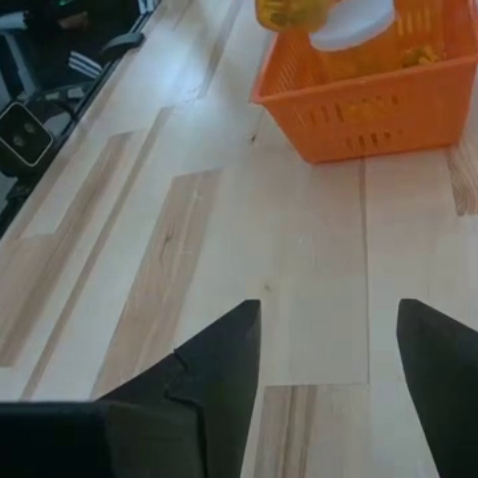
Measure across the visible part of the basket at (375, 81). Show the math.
True span ≈ 11.2 cm
Edge pixels: (251, 95), (476, 66)
Span in pixels = √((476 − 251)² + (95 − 66)²) = 227 px
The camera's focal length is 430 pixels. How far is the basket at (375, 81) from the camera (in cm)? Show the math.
Distance from the camera = focal length × true span / span in pixels = 430 × 11.2 / 227 = 21.2 cm
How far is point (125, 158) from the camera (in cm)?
34.3
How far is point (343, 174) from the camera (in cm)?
25.2
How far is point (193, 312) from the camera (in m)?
0.221
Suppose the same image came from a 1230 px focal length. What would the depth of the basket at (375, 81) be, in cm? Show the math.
Distance from the camera = focal length × true span / span in pixels = 1230 × 11.2 / 227 = 60.7 cm
